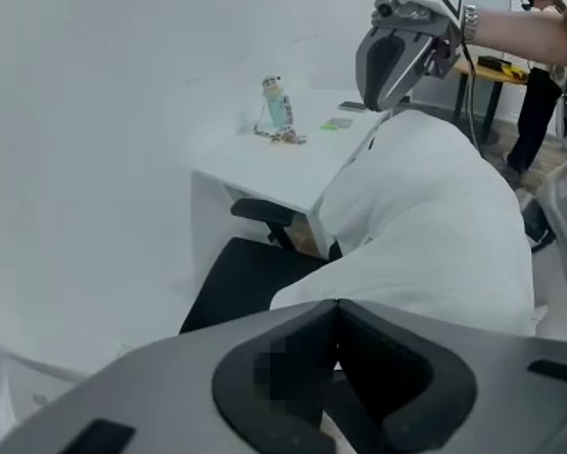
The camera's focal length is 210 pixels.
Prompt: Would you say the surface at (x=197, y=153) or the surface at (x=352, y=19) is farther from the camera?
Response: The surface at (x=352, y=19).

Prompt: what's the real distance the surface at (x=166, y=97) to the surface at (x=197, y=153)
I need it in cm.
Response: About 26.2cm.

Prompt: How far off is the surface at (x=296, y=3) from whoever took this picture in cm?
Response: About 84.7cm.

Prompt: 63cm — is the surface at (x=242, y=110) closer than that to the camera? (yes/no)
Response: No.

